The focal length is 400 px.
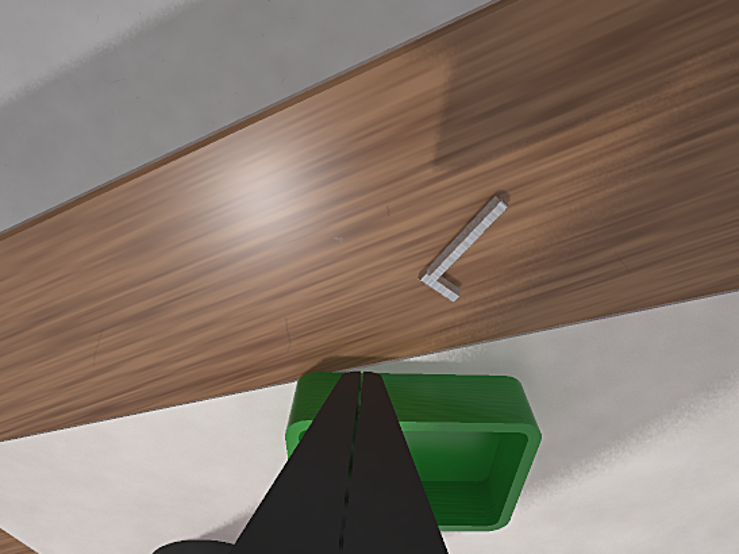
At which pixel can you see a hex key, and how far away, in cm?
(458,249), 15.8 cm

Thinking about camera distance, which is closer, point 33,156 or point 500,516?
point 500,516

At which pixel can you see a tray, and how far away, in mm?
(450,461), 231 mm

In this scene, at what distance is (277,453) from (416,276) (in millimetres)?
140

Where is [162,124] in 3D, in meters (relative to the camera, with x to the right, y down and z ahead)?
(-0.401, -0.296, 0.814)

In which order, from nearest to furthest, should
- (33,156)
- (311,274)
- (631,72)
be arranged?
(631,72), (311,274), (33,156)

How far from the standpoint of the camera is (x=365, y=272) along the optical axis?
171 millimetres

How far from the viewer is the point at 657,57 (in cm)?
12.7

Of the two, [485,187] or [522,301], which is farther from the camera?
[522,301]

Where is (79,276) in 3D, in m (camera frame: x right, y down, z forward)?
(-0.121, 0.000, 0.175)

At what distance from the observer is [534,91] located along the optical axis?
5.25 inches

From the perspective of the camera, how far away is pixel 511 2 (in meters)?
0.121

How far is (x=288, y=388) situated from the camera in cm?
20.6

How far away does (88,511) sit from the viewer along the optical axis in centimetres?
26.7

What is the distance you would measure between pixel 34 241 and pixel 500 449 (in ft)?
0.781

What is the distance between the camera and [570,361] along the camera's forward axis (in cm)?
19.3

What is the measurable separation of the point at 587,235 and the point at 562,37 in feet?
0.241

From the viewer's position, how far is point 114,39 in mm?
741

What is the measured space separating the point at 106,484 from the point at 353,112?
0.264m
